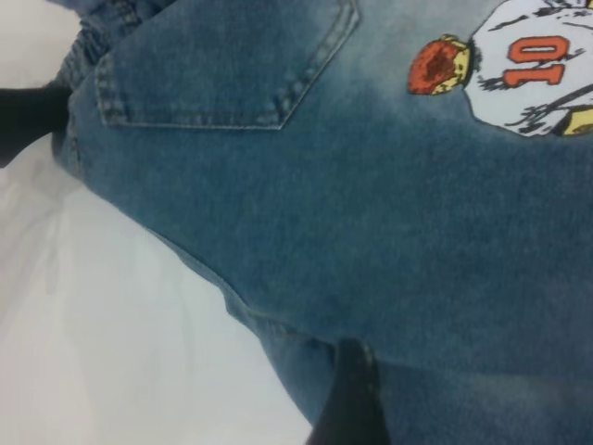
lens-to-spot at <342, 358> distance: 11.3 cm
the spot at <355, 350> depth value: 11.7 cm
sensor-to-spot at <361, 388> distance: 10.1 cm
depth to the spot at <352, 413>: 9.3 cm
